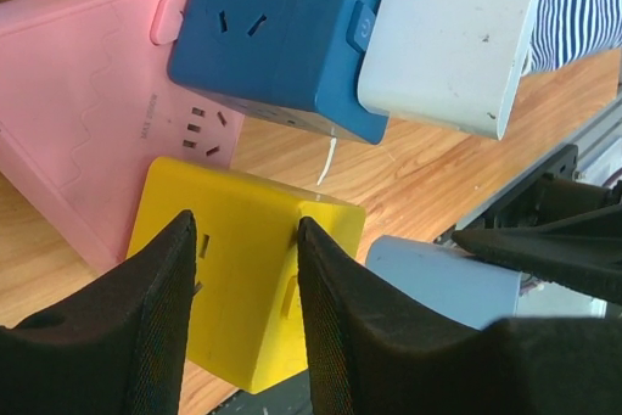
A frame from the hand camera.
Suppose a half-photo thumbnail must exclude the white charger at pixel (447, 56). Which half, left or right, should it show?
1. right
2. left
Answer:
2
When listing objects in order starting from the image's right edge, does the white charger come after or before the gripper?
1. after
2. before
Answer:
2
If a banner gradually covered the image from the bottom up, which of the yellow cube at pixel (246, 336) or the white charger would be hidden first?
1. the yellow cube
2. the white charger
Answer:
1
